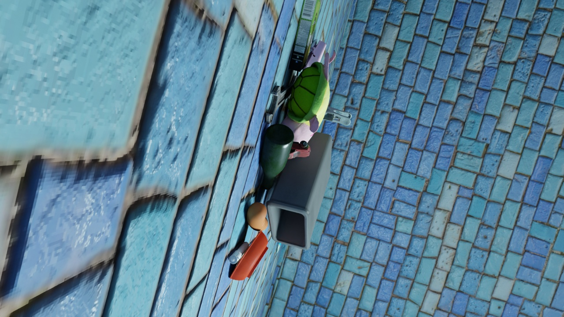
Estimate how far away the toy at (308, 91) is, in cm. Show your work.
Opposite edges: (327, 52), (301, 142)
Physical span parallel to the image plane ~ 20.3 cm
Apparent span = sqrt((327 - 301)**2 + (142 - 52)**2) = 94 px
Focal length ~ 400 px
Distance = focal length * physical span / apparent span = 400 * 20.3 / 94 = 86.4 cm
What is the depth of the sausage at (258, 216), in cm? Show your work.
Opposite edges: (257, 202), (257, 231)
Physical span parallel to the image plane ~ 6.2 cm
Apparent span = 231 - 202 = 29 px
Distance = focal length * physical span / apparent span = 400 * 6.2 / 29 = 85.5 cm
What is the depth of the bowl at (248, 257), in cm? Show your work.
Opposite edges: (265, 234), (236, 280)
Physical span parallel to the image plane ~ 11.7 cm
Apparent span = sqrt((265 - 236)**2 + (280 - 234)**2) = 54 px
Distance = focal length * physical span / apparent span = 400 * 11.7 / 54 = 86.7 cm
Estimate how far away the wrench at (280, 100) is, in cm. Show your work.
Opposite edges: (294, 73), (265, 120)
Physical span parallel to the image plane ~ 11.6 cm
Apparent span = sqrt((294 - 265)**2 + (120 - 73)**2) = 55 px
Distance = focal length * physical span / apparent span = 400 * 11.6 / 55 = 84.4 cm
